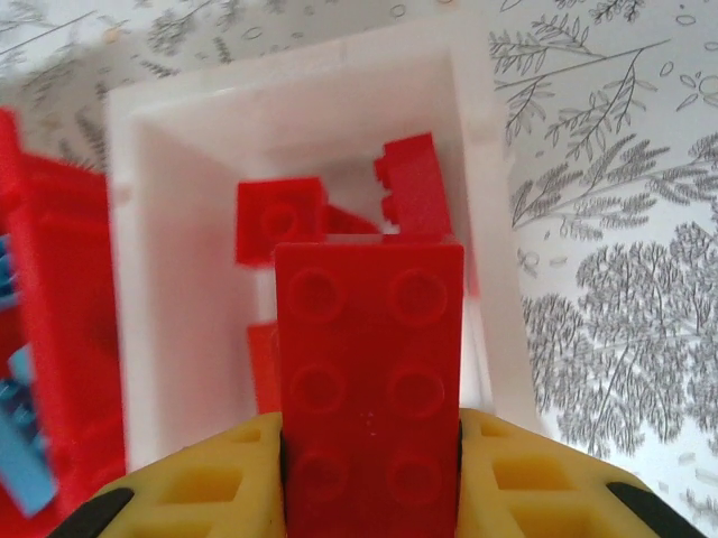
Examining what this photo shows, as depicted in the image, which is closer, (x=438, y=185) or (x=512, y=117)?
(x=438, y=185)

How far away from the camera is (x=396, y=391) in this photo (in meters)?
0.078

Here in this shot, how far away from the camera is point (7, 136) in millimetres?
149

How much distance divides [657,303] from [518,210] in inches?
2.61

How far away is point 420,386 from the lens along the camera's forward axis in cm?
7.7

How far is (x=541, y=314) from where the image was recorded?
18.4 centimetres

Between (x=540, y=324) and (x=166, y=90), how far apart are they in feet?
0.541

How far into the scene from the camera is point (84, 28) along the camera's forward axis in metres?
0.239

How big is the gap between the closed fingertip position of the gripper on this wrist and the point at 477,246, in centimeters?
5.6

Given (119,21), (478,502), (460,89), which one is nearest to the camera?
(478,502)

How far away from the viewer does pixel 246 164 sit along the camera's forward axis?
17.8 cm

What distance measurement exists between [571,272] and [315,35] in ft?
0.529

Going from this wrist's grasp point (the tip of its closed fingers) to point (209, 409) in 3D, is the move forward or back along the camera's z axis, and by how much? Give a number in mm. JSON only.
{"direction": "forward", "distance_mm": 66}

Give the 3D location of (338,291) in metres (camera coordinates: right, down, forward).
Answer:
(-0.004, 0.004, 0.075)

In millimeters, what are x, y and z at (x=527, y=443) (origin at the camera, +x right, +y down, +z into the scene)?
(28, 30, 75)

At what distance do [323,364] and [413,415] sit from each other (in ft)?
0.060

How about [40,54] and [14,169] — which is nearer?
[14,169]

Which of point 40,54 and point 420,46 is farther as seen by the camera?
point 40,54

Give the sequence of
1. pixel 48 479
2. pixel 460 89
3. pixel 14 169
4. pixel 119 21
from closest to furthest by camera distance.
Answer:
pixel 460 89 → pixel 14 169 → pixel 48 479 → pixel 119 21

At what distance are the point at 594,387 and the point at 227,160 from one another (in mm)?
174

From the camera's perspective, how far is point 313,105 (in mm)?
144

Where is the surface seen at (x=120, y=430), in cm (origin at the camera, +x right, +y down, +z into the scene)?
(-8.8, 5.9, 15.7)

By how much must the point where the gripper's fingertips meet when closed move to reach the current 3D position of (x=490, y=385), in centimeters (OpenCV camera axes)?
(3.3, -0.5, 2.2)

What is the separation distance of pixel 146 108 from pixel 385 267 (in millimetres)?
109

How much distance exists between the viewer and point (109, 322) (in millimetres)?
172

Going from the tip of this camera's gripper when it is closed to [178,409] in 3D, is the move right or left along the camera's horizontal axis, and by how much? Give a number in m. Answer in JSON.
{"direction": "left", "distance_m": 0.062}

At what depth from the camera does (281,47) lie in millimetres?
214
